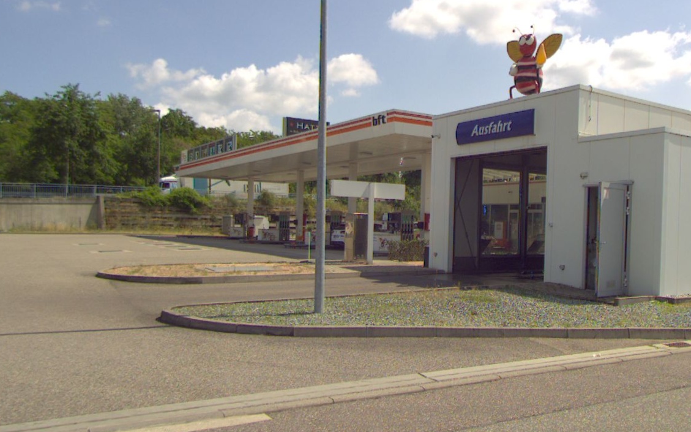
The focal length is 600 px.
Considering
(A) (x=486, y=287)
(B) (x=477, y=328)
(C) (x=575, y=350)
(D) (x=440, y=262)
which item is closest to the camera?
(C) (x=575, y=350)

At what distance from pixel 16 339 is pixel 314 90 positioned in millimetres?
5111

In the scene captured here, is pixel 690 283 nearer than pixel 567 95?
Yes

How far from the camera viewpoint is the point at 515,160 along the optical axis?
19678 millimetres

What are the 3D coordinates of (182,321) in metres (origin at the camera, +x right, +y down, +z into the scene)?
(-2.26, 1.41, 8.54)

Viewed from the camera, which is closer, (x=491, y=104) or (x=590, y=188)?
(x=590, y=188)

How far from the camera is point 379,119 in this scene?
22.7 meters

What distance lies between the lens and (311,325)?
8139mm

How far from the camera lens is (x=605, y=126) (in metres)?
13.9

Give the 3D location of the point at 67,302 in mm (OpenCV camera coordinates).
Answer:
(-4559, 1370, 10240)

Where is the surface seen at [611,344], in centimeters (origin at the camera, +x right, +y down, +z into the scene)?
(369, 170, 808)

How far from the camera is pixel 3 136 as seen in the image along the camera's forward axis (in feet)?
243

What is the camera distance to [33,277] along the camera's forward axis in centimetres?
1312

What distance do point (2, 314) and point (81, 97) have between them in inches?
1814

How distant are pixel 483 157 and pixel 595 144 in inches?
242

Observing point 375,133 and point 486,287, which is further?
point 375,133

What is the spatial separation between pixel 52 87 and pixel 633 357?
52385 mm

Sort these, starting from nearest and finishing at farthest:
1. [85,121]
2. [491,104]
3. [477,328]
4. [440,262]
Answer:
[477,328]
[491,104]
[440,262]
[85,121]

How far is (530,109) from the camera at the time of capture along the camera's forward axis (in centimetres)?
1441

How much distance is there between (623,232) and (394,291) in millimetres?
5105

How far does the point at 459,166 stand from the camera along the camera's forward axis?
18.5 metres

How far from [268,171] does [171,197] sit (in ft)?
39.3

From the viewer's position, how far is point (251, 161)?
129 ft
